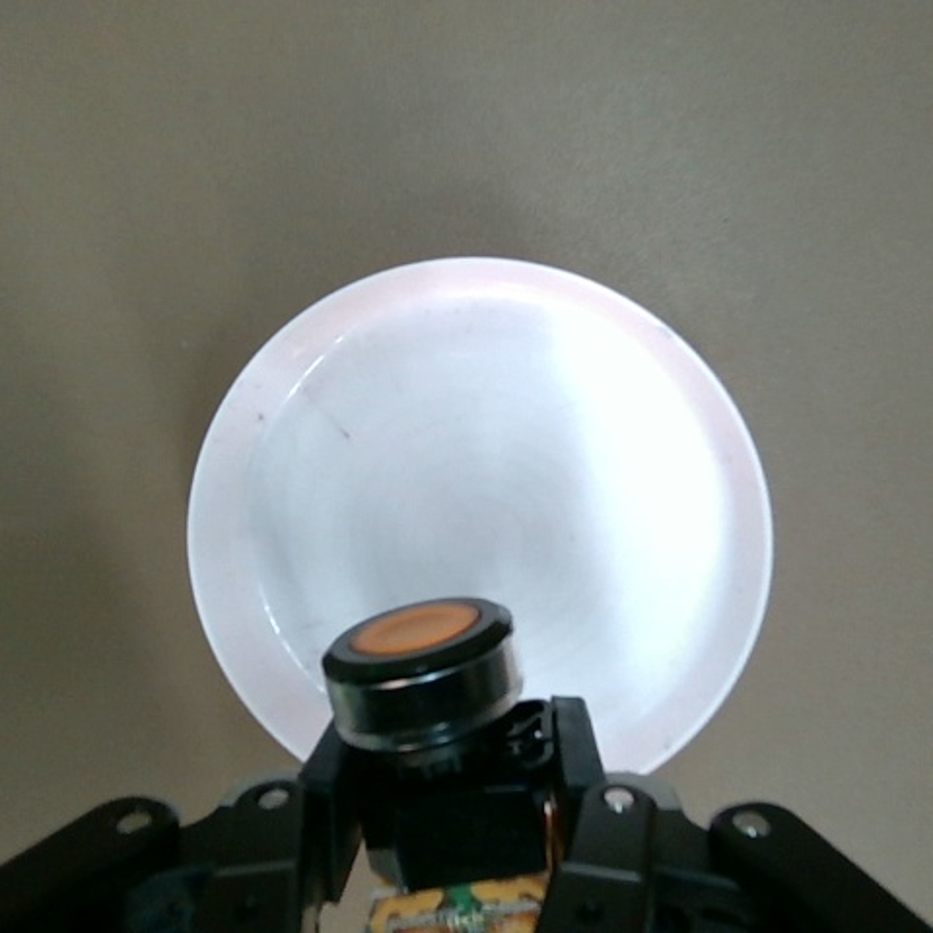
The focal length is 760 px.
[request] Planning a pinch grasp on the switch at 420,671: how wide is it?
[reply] My estimate is 3.4 cm.
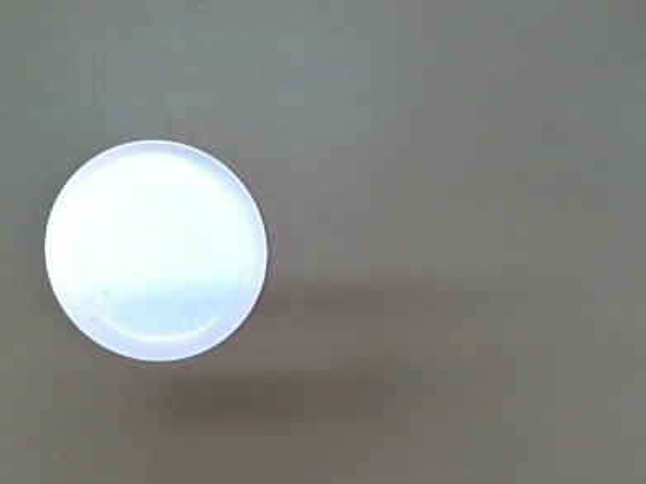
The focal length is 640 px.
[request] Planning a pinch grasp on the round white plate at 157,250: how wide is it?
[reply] My estimate is 18.6 cm.
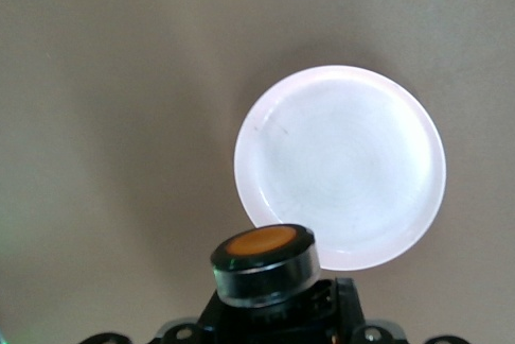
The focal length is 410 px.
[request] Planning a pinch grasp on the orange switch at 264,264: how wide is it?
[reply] My estimate is 3.4 cm.
